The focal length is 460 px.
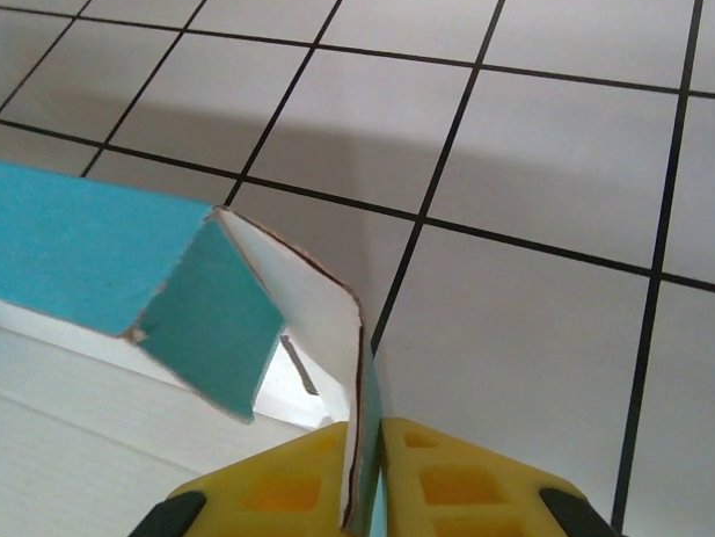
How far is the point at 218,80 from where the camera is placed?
0.924ft

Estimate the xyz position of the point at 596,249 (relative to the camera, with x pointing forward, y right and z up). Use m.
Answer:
(0.193, 0.101, 0.008)

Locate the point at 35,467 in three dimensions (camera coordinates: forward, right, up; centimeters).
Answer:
(19.5, -13.9, -8.6)

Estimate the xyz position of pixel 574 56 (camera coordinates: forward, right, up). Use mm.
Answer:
(239, 114, 111)

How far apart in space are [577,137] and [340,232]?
0.402ft

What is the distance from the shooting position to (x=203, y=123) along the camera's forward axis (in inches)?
10.54

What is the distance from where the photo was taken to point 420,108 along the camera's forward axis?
24.3cm

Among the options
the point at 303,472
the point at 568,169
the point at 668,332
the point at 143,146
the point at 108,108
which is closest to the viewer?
the point at 303,472

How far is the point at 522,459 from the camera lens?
16.4cm

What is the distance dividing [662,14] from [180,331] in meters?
0.292

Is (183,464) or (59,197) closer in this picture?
(59,197)

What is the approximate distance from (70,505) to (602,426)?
212 mm

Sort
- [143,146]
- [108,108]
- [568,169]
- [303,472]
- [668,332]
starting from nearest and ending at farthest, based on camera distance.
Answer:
[303,472]
[668,332]
[568,169]
[143,146]
[108,108]

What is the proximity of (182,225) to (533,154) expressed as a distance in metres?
0.189

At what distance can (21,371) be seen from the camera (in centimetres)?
21.7

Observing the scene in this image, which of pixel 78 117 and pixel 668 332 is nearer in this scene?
pixel 668 332

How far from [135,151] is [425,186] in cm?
17.3

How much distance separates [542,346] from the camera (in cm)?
18.0

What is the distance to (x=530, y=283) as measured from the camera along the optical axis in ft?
0.628

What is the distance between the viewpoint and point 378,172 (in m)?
0.230

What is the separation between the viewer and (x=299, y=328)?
0.320ft

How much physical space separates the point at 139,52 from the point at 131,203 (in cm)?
28.9

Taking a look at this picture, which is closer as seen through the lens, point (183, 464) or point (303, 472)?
point (303, 472)
